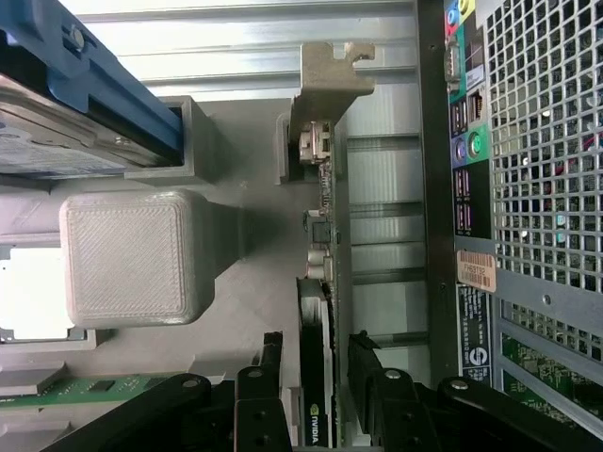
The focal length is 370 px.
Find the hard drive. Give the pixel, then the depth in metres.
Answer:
[57, 142], 0.122 metres

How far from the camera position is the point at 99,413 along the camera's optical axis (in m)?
0.213

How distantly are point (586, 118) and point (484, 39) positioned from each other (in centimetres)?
7.3

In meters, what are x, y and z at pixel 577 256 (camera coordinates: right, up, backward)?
(0.091, -0.009, -0.120)

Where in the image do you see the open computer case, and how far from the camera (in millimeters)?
[545, 142], 131 millimeters

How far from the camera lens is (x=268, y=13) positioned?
217 millimetres

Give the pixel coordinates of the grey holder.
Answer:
(254, 291)

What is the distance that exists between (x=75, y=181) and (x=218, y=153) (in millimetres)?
82

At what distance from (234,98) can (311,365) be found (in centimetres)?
15.7

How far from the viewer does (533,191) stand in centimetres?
14.1

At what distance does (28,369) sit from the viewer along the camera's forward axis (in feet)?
0.682

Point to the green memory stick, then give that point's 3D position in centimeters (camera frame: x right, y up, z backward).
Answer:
(93, 386), at (-11.4, -8.6, -20.1)

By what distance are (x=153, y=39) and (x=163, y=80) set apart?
2.5cm

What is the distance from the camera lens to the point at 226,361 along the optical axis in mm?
214

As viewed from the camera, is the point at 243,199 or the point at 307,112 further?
the point at 243,199

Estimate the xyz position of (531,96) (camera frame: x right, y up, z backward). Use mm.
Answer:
(86, 50, -137)

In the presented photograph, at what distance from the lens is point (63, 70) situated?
0.083m

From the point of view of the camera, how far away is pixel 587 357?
0.124 m

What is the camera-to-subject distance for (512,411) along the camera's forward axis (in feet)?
0.281

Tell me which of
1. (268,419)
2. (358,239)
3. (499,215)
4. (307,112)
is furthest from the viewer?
(358,239)

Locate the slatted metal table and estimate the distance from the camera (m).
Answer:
[236,38], 0.218 m
